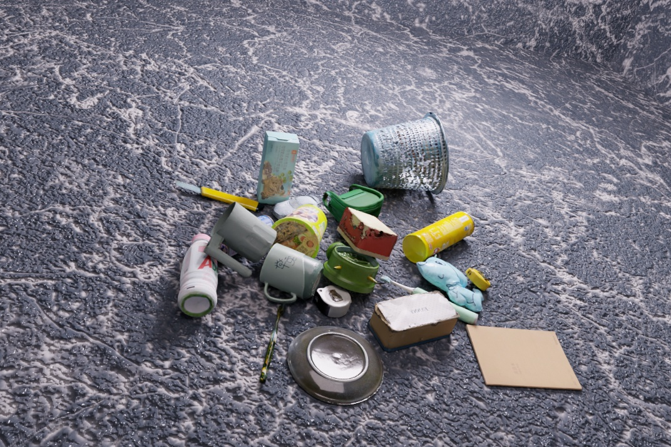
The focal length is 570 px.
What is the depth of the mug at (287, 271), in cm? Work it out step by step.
Edge pixels: (263, 261), (319, 283)
Actual span parallel to the image plane ≈ 11.9 cm
Span in the image = sqrt((319 - 263)^2 + (283 - 261)^2) = 60 px
Depth = focal length * actual span / span in the image = 570 * 11.9 / 60 = 113.0 cm
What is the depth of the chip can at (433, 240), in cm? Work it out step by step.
Edge pixels: (404, 253), (473, 221)
Actual span parallel to the image plane ≈ 18.7 cm
Span in the image = sqrt((473 - 404)^2 + (253 - 221)^2) = 76 px
Depth = focal length * actual span / span in the image = 570 * 18.7 / 76 = 140.2 cm
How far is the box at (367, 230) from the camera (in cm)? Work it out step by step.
Edge pixels: (339, 222), (394, 245)
Actual span parallel to the image plane ≈ 13.4 cm
Span in the image = sqrt((394 - 339)^2 + (245 - 222)^2) = 60 px
Depth = focal length * actual span / span in the image = 570 * 13.4 / 60 = 127.3 cm
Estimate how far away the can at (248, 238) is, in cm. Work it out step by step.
Edge pixels: (220, 217), (269, 250)
Actual span parallel to the image plane ≈ 12.4 cm
Span in the image = sqrt((269 - 220)^2 + (250 - 217)^2) = 59 px
Depth = focal length * actual span / span in the image = 570 * 12.4 / 59 = 119.8 cm
